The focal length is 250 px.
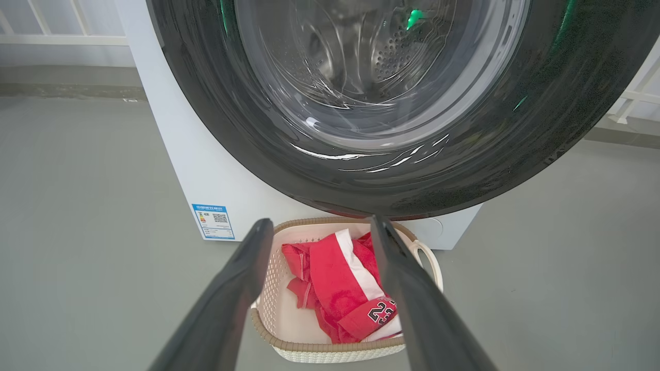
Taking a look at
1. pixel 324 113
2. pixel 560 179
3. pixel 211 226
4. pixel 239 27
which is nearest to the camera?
pixel 239 27

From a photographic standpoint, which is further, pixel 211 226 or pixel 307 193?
pixel 211 226

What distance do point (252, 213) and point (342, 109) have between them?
270 millimetres

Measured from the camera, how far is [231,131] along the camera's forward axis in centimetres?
34.8

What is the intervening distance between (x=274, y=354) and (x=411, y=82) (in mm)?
483

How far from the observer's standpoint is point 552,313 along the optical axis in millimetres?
492

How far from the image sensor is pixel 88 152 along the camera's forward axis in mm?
778

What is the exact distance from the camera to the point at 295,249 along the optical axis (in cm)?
46.4

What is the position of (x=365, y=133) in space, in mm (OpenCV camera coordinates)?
(56, -70, 388)

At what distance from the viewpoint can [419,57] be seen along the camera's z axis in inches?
13.19

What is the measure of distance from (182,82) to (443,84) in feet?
1.123

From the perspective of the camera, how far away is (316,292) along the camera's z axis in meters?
0.416

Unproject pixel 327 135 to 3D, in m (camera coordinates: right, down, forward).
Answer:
(-0.002, -0.064, 0.382)

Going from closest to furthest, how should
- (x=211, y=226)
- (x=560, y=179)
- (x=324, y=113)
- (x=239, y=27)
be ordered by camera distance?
(x=239, y=27), (x=324, y=113), (x=211, y=226), (x=560, y=179)

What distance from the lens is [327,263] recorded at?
42.0 centimetres

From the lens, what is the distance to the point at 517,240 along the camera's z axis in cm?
63.6

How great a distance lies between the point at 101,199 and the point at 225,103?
58.1cm

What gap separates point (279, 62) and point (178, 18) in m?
0.122

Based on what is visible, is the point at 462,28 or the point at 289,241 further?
the point at 289,241

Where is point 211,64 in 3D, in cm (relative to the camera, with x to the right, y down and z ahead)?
(-14.1, -13.7, 30.0)

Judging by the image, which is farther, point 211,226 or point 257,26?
point 211,226

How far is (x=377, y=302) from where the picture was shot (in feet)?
1.266

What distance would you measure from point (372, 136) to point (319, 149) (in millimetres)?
83
